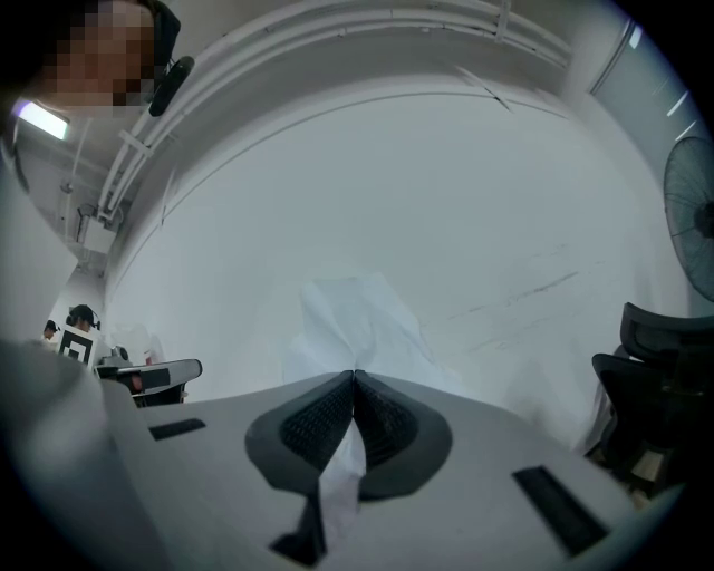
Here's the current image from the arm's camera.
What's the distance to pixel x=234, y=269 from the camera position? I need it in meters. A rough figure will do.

Somewhere near 0.58 m.

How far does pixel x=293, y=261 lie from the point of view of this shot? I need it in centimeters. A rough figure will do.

Close to 53 cm.

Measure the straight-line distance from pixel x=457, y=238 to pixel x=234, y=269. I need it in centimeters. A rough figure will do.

About 80 cm, straight-line.

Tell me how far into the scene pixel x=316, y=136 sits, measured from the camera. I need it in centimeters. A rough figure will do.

62 cm or so.

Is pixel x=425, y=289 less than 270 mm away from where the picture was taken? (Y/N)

N.

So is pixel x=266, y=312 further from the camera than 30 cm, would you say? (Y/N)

Y.

